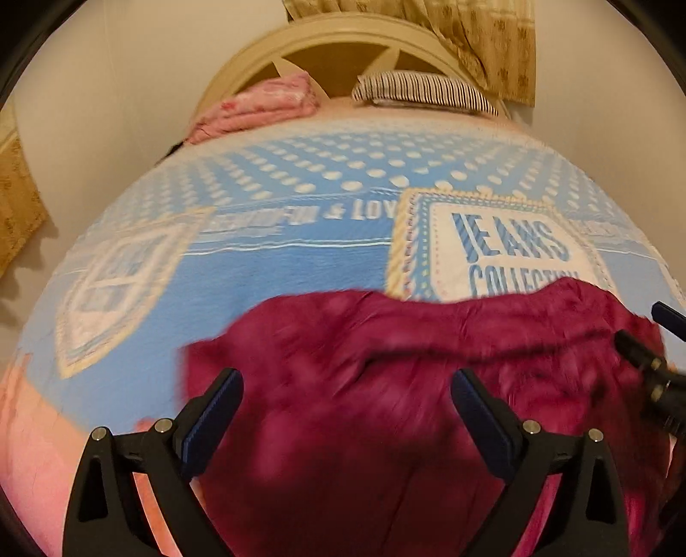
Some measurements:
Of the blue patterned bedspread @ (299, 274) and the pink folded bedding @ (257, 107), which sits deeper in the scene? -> pink folded bedding
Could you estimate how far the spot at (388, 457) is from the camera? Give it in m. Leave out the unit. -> 0.123
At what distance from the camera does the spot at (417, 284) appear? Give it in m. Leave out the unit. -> 0.238
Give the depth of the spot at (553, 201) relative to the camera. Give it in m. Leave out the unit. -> 0.352
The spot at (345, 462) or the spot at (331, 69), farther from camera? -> spot at (331, 69)
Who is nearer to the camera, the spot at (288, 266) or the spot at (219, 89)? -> spot at (288, 266)
